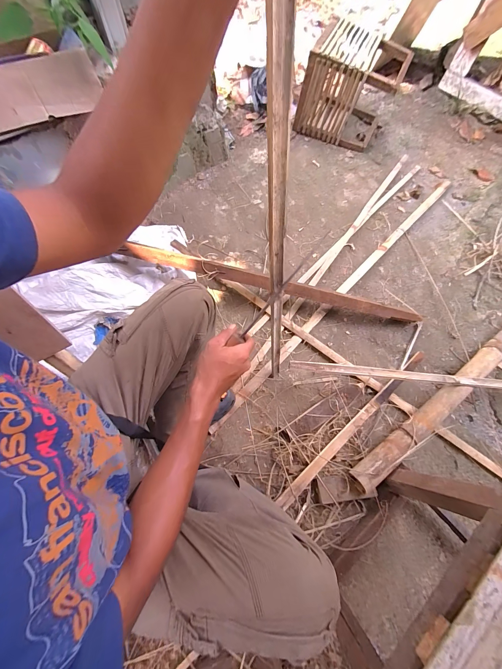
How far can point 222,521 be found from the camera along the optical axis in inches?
17.66

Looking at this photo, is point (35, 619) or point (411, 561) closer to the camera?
point (35, 619)

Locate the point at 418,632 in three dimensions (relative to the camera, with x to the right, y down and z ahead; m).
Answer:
(0.224, 0.399, 0.361)

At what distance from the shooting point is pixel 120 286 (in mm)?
869

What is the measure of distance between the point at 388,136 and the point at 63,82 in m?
1.37

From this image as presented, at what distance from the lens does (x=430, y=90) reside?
1461mm

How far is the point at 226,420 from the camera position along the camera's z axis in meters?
0.81

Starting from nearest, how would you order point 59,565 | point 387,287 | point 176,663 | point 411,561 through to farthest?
point 59,565
point 176,663
point 411,561
point 387,287

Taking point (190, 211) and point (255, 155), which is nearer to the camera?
point (190, 211)

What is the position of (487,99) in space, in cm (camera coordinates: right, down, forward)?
(118.8, -118.4, 135.5)

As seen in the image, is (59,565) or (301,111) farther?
(301,111)

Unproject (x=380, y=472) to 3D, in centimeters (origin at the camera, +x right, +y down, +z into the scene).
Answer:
(32.7, 34.9, 67.9)

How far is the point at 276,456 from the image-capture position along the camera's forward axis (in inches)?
30.64

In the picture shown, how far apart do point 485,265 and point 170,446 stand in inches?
50.76

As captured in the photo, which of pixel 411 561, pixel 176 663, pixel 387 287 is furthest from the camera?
pixel 387 287

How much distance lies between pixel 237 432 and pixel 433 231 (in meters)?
1.13

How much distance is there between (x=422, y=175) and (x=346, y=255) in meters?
0.62

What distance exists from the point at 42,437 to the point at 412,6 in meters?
2.16

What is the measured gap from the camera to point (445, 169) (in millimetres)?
1272

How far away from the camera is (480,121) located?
1.39 metres

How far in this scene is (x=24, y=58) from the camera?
2.152 feet

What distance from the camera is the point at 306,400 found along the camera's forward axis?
85.2cm

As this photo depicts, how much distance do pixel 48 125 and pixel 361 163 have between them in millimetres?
1212
